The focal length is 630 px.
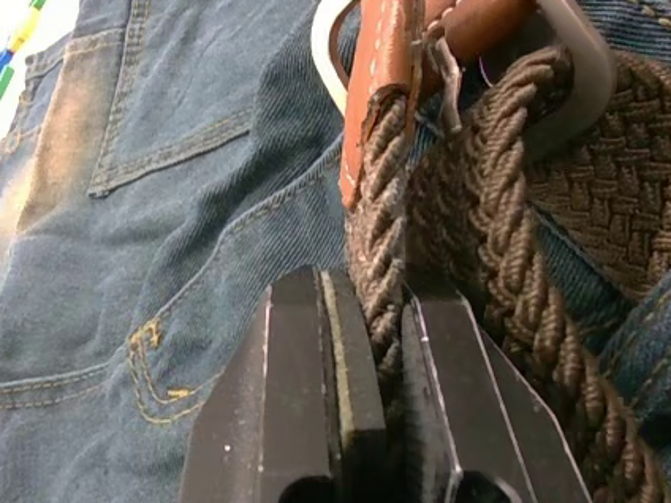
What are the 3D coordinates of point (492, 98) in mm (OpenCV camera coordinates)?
(24, -23, 94)

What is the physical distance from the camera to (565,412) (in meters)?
0.076

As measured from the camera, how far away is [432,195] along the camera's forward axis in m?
0.094

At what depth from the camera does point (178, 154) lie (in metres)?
0.251

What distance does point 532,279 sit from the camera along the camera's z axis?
0.271 feet

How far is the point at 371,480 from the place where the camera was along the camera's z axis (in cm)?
6.2

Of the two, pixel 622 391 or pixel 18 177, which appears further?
pixel 18 177

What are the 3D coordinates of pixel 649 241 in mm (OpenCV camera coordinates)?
(48, -2, 94)

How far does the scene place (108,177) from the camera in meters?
0.284

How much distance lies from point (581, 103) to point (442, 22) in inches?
1.02

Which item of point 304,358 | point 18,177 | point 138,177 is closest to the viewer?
point 304,358

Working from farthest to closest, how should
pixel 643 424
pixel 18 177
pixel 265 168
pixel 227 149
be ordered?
pixel 18 177 → pixel 227 149 → pixel 265 168 → pixel 643 424

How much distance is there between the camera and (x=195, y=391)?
0.179 m

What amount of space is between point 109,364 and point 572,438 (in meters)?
0.185

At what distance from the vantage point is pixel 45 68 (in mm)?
465

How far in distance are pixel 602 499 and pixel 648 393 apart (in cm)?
2.2

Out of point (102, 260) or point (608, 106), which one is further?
point (102, 260)

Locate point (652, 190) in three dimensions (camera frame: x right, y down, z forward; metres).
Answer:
(0.049, -0.009, 0.096)

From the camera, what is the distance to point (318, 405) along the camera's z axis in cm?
6.1

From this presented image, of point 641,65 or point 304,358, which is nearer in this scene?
point 304,358

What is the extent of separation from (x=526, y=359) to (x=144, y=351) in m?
0.155

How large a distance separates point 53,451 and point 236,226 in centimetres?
12.0

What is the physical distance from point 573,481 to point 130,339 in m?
0.185
